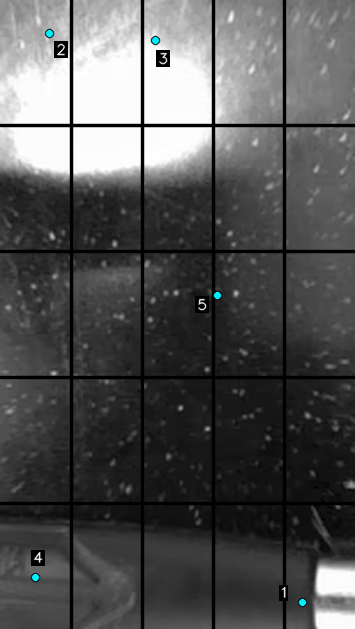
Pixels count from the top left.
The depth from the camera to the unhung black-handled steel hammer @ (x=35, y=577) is 9.1 cm.
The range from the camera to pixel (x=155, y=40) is 10.8 cm.
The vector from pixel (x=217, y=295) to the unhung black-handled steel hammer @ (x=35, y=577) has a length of 4.3 cm.
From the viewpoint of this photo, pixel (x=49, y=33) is 11.2 cm away.
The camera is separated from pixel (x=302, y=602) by 8.6 cm.
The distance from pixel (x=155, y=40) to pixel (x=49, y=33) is 1.5 cm.
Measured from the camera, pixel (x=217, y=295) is 10.1 cm away.
